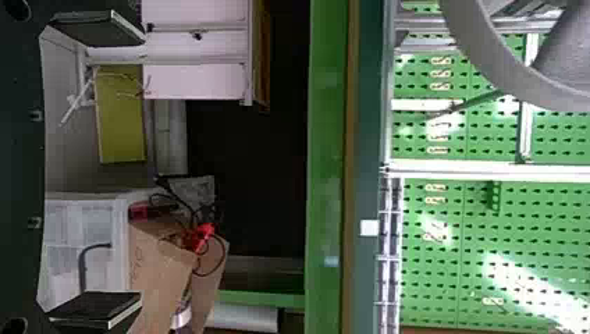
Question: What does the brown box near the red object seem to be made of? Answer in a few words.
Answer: It looks like cardboard.

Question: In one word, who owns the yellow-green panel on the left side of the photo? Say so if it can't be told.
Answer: Unknown

Question: Not the pixel distance, the real one: how far is point (267, 259) from the spot located at (494, 63) in inches? Roughly is fine.
Answer: Around 47 in.

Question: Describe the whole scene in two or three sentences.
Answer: The view looks like a workshop or storage area, seen turned on its side, with dark gripper parts along the left edge. A green perforated panel with hooks or fittings on it fills much of the right side, next to a long green edge. On the left are white drawers, a yellow-green panel, a clear plastic bin, and a brown box with dark cables and something red.

Question: If you stretched a string from point (315, 241) straight to point (471, 159), how long would it be in inches? Roughly is fine.
Answer: Around 38 in.

Question: camera to the spot located at (494, 63) distance pls
(in inches) Roughly is fine.
Answer: 10 in.

